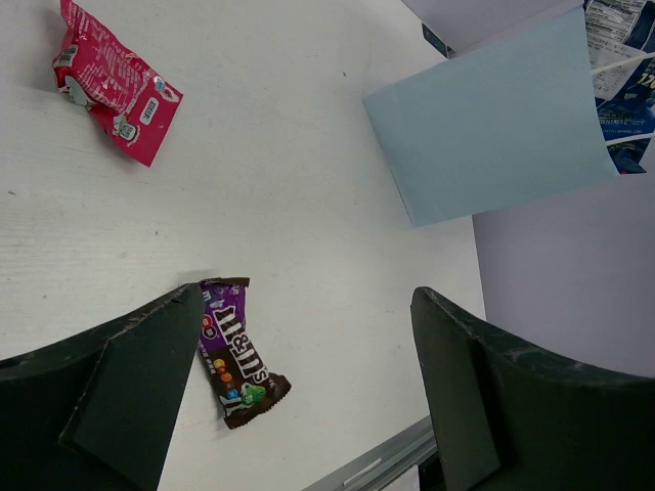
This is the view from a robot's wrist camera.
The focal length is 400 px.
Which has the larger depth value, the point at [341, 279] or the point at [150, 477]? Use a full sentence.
For the point at [341, 279] versus the point at [150, 477], the deeper object is the point at [341, 279].
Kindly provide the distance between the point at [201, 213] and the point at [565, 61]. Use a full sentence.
The 3D distance between the point at [201, 213] and the point at [565, 61] comes to 15.9 inches.
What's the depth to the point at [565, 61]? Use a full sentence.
From the viewpoint of this photo, the point at [565, 61] is 16.5 inches away.
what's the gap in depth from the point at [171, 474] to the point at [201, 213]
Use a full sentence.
The point at [201, 213] is farther from the camera than the point at [171, 474] by 2.0 inches.
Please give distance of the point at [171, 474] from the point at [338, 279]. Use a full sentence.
The direct distance between the point at [171, 474] and the point at [338, 279] works out to 10.1 inches.
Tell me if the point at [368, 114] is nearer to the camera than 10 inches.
Nope.
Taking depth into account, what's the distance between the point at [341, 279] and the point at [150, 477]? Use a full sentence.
The segment joining the point at [341, 279] and the point at [150, 477] has a length of 14.8 inches.
